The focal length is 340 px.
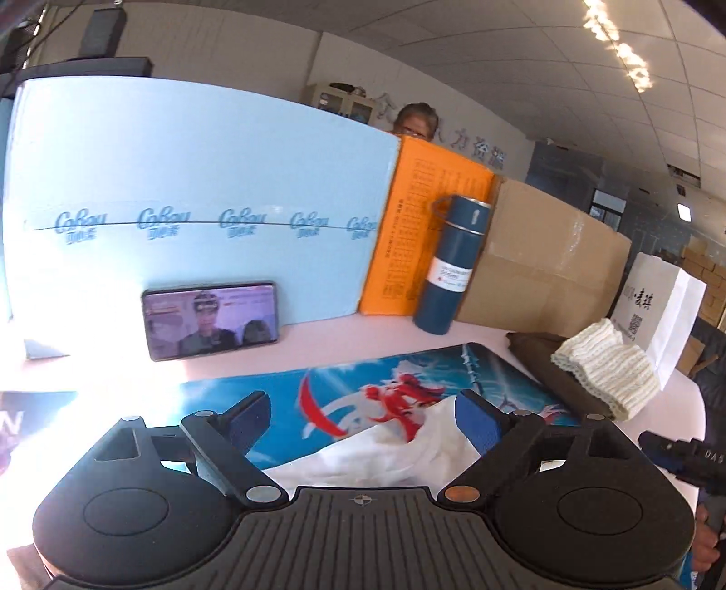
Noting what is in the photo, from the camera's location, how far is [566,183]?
5005 mm

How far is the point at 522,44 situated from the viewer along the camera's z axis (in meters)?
2.149

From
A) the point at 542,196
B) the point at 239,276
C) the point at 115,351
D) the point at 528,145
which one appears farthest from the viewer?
the point at 528,145

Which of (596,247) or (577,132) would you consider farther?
(577,132)

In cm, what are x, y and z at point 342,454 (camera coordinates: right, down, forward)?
(-1.7, 10.7, 24.2)

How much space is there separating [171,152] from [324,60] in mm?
4143

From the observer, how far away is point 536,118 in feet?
13.038

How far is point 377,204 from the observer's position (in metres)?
0.451

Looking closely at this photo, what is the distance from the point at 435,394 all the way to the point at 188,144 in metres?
0.373

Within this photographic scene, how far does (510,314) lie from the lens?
0.621 meters

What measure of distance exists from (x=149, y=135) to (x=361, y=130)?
0.817ft

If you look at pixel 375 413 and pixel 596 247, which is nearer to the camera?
pixel 375 413

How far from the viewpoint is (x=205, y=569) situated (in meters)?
0.037

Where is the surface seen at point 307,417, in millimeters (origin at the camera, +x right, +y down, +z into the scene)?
(-52, 95, 295)

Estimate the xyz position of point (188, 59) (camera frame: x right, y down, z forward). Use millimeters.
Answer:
(-1881, -2704, 2480)

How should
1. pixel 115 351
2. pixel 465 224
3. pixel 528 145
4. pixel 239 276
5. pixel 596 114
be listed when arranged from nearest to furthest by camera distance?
pixel 115 351, pixel 239 276, pixel 465 224, pixel 596 114, pixel 528 145

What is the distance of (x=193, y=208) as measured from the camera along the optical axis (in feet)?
0.953

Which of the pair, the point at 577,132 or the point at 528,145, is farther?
the point at 528,145

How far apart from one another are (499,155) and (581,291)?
5.465 meters

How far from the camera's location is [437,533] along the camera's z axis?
50 millimetres

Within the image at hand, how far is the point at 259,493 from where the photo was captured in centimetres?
6.0

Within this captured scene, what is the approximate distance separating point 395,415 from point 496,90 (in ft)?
15.858

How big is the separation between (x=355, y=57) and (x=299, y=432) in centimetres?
449.0
